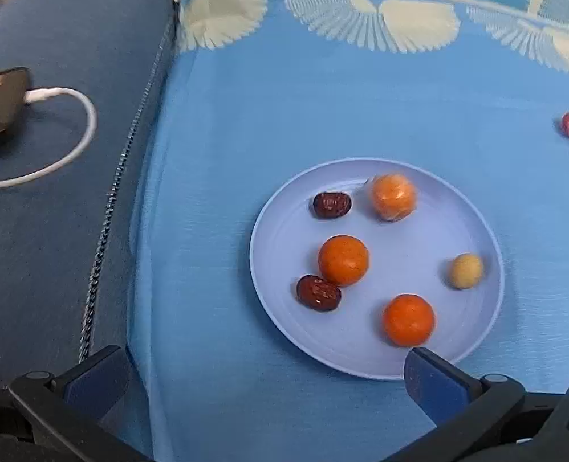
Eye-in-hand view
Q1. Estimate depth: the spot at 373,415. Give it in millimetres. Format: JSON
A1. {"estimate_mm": 263}

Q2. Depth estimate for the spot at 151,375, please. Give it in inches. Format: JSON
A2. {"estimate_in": 10.4}

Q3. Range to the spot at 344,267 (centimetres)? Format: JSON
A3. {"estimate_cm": 30.3}

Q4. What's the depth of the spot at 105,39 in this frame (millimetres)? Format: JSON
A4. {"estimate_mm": 337}

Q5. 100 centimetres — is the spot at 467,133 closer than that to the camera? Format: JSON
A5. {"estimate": true}

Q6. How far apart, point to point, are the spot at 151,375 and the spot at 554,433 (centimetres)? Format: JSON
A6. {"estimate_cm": 25.3}

